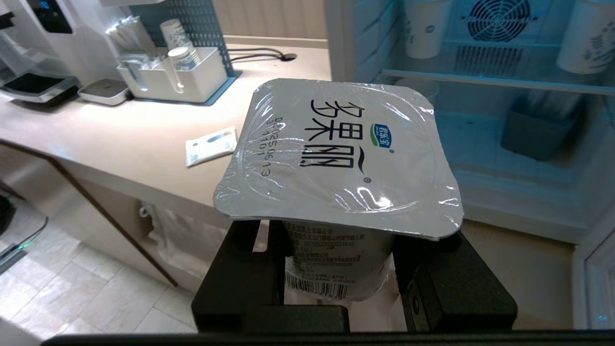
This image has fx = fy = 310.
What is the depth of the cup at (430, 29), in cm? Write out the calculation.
Real size ≈ 5.6 cm
Opposite edges: (405, 29), (445, 29)
Apparent size = 445 − 405 = 40 px
Distance = focal length × real size ÷ apparent size = 310 × 5.6 ÷ 40 = 43.4 cm
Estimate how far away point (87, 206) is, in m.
1.051
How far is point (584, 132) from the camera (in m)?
0.433
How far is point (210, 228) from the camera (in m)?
1.003
